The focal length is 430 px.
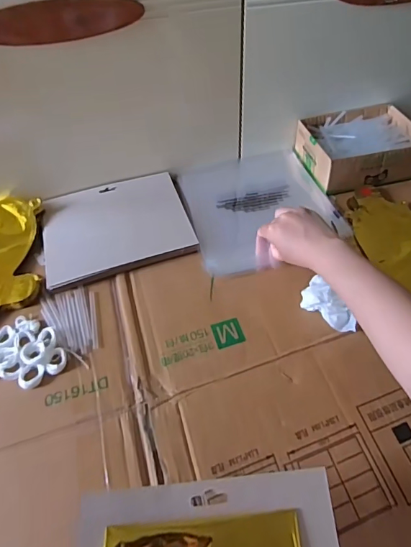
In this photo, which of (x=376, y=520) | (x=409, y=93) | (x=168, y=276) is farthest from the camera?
(x=409, y=93)

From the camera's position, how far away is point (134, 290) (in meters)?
0.580

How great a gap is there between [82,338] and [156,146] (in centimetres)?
32.7

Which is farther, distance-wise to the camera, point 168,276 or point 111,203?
point 111,203

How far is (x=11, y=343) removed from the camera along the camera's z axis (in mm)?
537

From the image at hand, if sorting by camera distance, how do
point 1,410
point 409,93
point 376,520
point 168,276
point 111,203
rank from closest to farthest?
point 376,520
point 1,410
point 168,276
point 111,203
point 409,93

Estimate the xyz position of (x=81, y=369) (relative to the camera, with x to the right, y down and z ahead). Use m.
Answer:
(-0.133, 0.094, 0.522)

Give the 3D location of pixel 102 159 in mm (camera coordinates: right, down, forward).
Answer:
(-163, -192, 685)

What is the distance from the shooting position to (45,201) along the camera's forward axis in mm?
661

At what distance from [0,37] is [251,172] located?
1.349 ft

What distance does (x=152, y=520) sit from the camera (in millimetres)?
367

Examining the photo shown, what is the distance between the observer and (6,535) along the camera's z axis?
1.445ft

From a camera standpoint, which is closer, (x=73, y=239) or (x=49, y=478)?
(x=49, y=478)

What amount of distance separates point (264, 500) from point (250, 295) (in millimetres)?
237

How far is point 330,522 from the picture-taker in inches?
14.94

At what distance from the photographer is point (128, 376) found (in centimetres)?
51.5

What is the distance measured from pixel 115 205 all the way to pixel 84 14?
27.2 cm

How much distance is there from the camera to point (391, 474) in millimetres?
451

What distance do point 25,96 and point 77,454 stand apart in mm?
456

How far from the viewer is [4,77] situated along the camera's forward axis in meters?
0.563

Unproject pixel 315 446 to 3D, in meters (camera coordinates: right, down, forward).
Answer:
(0.113, 0.161, 0.466)

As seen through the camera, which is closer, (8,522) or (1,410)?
(8,522)

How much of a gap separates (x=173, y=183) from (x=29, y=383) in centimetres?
33.7
